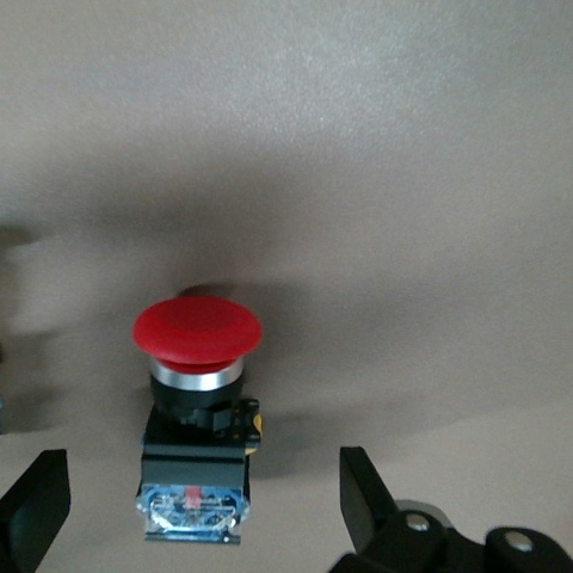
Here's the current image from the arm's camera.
**Lining up with the red button @ x=196, y=406 — what's the left/right and up/down move for the gripper? Roughly is fine.**
Go 1 mm left and 25 mm up.

